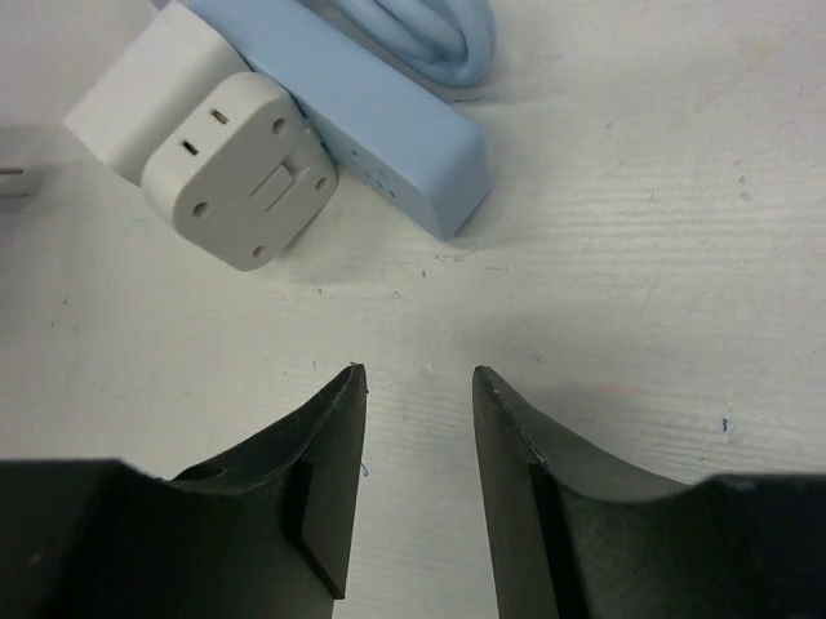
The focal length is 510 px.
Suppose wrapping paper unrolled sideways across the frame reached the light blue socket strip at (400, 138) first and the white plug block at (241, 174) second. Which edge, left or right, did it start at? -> Right
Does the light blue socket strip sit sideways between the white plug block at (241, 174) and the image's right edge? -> Yes
